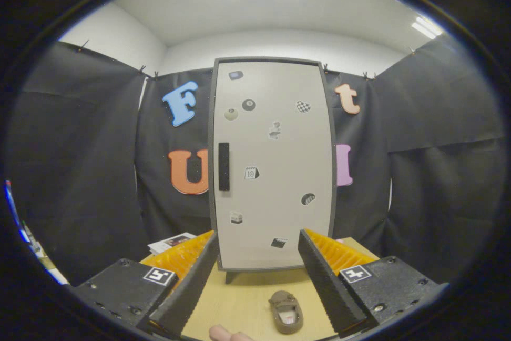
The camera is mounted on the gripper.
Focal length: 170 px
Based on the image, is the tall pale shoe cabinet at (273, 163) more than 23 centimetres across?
yep
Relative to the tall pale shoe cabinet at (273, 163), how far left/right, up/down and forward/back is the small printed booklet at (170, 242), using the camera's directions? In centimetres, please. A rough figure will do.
left 43 centimetres; down 40 centimetres; forward 18 centimetres
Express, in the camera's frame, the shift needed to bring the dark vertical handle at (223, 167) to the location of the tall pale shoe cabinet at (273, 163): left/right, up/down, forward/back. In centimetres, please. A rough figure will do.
right 13 centimetres; up 1 centimetre; forward 2 centimetres
